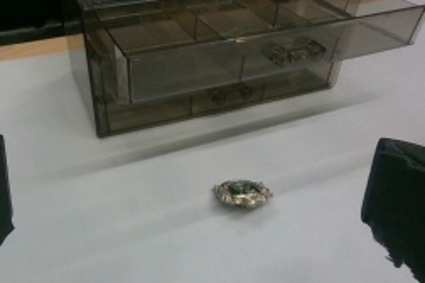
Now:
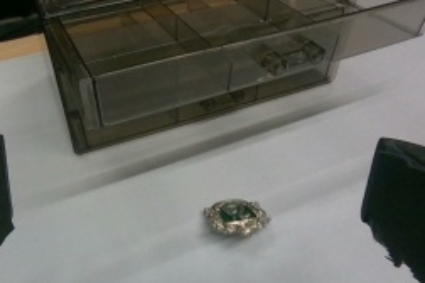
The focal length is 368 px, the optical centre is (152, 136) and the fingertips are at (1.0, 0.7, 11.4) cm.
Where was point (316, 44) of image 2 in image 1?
[318, 44]
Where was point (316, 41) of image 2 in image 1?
[318, 41]
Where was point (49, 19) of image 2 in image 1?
[86, 11]
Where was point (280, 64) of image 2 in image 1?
[286, 58]
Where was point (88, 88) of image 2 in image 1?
[123, 66]
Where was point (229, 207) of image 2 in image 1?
[236, 185]
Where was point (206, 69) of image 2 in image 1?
[222, 59]
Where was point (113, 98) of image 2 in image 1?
[142, 77]
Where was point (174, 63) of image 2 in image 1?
[195, 51]
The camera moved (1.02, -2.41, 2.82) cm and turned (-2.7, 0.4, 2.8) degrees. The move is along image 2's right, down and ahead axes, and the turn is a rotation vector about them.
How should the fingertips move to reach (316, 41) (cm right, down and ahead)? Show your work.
Same point in image 1: (318, 41)
Lens distortion: small
Without the rotation = (318, 41) rotated by (2.7, -0.4, -2.8) degrees = (312, 15)
Disparity in y = 15 − 41 = -26 px
Pixels from centre = 15 − 136 = -121 px
Depth = (focal length × move down − pixels from centre × move ahead) / disparity = (368 × (-2.41) − (-121) × 2.82) / (-26) = (-886.88 − (-341.22)) / (-26) = -545.66 / (-26) = 21.0 cm
Right of the camera ≈ 9.5 cm
Down from the camera ≈ -5.5 cm
From the fingertips = (right, down, depth) − fingertips = (9.5, -5.5, 21.0) − (1.0, 0.7, 11.4) = (8.5, -6.2, 9.6) cm
Would closing now pinch that exact spot? no
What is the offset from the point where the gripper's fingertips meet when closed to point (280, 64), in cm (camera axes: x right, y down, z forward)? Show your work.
Same point in image 1: (286, 58)
Lens distortion: small
Without the rotation = (286, 58) rotated by (2.7, -0.4, -2.8) degrees = (280, 33)
Disparity in y = 33 − 64 = -31 px
Pixels from centre = 33 − 136 = -103 px
Depth = (focal length × move down − pixels from centre × move ahead) / disparity = (368 × (-2.41) − (-103) × 2.82) / (-31) = (-886.88 − (-290.46)) / (-31) = -596.42 / (-31) = 19.2 cm
Right of the camera = (x − centre x) × depth / focal length = (280 − 152) × 19.2 / 368 = 6.7 cm
Down from the camera = (y − centre y) × depth / focal length = (64 − 136) × 19.2 / 368 = -3.8 cm
From the fingertips = (right, down, depth) − fingertips = (6.7, -3.8, 19.2) − (1.0, 0.7, 11.4) = (5.7, -4.5, 7.8) cm
Would closing now pinch that exact spot? no
